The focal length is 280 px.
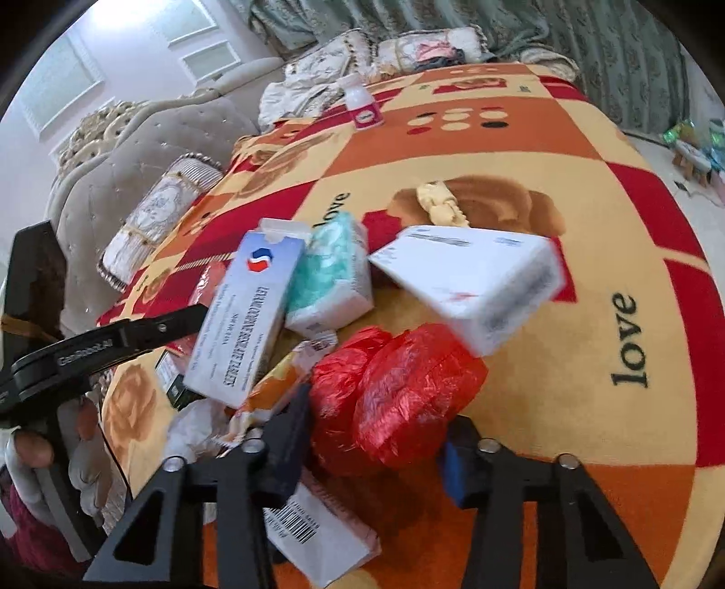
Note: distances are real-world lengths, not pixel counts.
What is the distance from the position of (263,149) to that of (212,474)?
0.935 meters

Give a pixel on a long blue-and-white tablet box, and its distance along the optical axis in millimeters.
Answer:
[254,317], 149 millimeters

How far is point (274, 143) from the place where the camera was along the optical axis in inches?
30.20

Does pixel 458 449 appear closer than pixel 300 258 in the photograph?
Yes

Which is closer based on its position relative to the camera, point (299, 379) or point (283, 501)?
point (283, 501)

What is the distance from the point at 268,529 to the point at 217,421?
0.268 feet

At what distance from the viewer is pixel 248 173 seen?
675 millimetres

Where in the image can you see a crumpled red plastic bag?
(394, 394)

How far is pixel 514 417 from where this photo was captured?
0.346 ft

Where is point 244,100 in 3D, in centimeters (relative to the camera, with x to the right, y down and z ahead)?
(-72.3, -132.7, 116.4)

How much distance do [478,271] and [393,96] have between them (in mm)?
650

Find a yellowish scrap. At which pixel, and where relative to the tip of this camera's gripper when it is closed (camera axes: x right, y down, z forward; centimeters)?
(442, 204), offset (5.2, -11.7, 4.5)

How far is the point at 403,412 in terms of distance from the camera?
0.252 feet

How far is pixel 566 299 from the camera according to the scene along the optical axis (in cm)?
12.2

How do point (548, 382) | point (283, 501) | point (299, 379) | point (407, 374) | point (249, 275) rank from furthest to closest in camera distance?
point (249, 275), point (299, 379), point (548, 382), point (407, 374), point (283, 501)

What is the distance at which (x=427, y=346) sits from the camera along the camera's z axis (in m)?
0.089

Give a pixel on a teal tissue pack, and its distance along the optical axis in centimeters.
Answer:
(331, 281), 15.8 centimeters

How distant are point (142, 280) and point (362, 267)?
76.4 cm

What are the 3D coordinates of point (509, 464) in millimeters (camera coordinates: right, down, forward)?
(41, 40, 64)

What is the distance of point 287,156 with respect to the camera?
441 millimetres

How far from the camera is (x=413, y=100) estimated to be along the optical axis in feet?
1.356

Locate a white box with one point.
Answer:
(476, 281)
